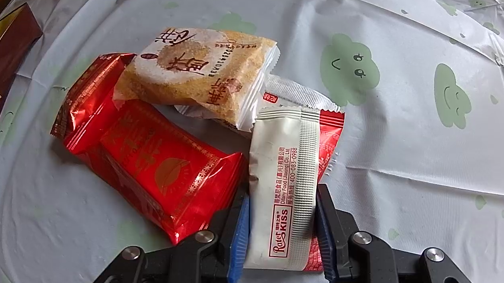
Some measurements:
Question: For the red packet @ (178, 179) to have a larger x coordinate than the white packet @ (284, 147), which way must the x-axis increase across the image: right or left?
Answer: left

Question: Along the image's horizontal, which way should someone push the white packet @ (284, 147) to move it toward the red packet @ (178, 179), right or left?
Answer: left

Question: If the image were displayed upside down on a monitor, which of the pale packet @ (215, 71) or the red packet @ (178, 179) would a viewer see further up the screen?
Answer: the red packet

